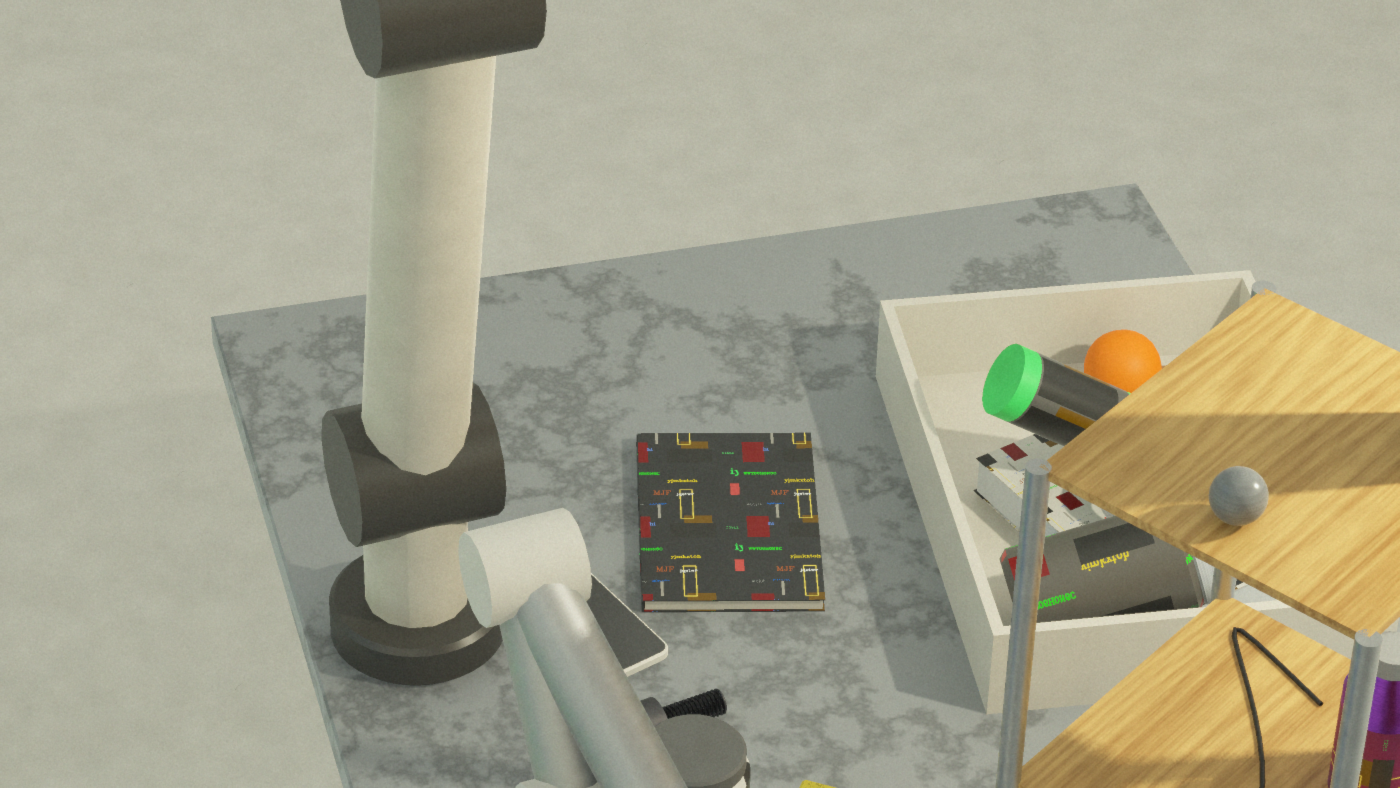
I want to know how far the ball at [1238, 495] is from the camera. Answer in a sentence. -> By my estimate, the ball at [1238, 495] is 218 cm from the camera.
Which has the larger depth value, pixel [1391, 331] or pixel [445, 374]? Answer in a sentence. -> Out of pixel [1391, 331] and pixel [445, 374], the one further from the camera is pixel [1391, 331].
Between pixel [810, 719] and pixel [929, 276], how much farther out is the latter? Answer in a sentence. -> Pixel [929, 276] is farther from the camera than pixel [810, 719] by 43 cm.
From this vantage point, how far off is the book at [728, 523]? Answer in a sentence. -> The distance from the camera to the book at [728, 523] is 295 cm.
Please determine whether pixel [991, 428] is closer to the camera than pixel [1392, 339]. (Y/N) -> Y.
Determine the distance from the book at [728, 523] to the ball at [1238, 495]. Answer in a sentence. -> The straight-line distance between the book at [728, 523] and the ball at [1238, 495] is 82 cm.
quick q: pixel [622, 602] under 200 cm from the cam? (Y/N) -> N.
